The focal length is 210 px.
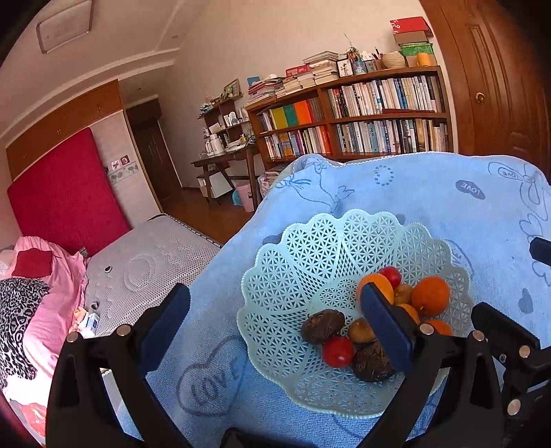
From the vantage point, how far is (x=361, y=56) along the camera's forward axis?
89.1 cm

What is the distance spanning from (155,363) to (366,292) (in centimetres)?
10.7

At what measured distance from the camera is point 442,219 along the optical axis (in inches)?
10.18

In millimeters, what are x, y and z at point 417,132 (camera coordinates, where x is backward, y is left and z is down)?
(-933, -835, -544)

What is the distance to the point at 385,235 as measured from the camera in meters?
0.227

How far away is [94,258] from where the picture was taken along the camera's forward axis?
1584mm

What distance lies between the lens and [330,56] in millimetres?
991

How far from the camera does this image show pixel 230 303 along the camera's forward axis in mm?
189

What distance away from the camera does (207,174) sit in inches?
112.23

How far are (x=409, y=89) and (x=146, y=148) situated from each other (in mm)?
5322

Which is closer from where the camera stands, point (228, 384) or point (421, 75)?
point (228, 384)

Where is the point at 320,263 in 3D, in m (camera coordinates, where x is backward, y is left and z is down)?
(-0.240, -0.055, 0.043)

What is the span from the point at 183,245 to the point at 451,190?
4.489 ft

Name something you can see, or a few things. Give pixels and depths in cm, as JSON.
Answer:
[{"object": "bed", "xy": [148, 265], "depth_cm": 114.8}, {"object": "blue towel", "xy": [430, 200], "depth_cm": 30.5}, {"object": "pale green lattice basket", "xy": [303, 248], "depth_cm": 24.0}]

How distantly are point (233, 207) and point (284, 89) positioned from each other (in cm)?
169.8

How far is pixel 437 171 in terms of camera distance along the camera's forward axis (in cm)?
36.1

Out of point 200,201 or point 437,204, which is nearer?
point 437,204

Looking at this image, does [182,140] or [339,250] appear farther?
[182,140]
